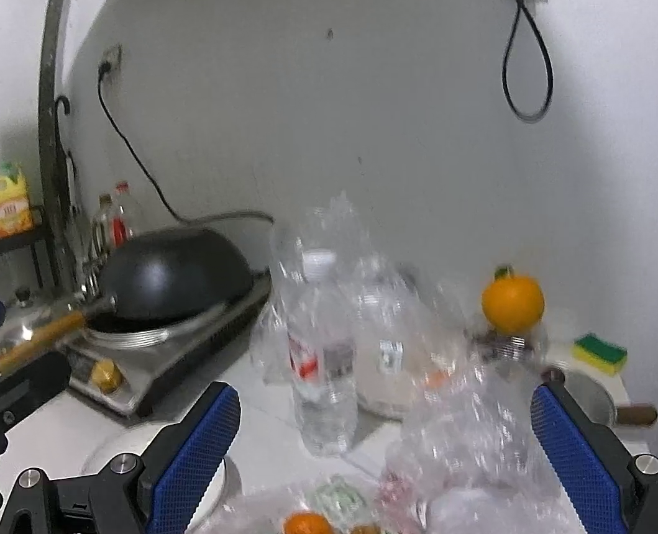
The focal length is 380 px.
sensor-to-spot at (631,36) distance ... 378 millimeters
the spot at (506,38) distance from viewpoint ... 477 millimeters
the spot at (166,28) depth (from camera) ... 732 millimeters
distant one of the spot at (189,487), the spot at (351,246) ... the spot at (351,246)
farther target (the spot at (411,448), the spot at (230,371)) ... the spot at (230,371)
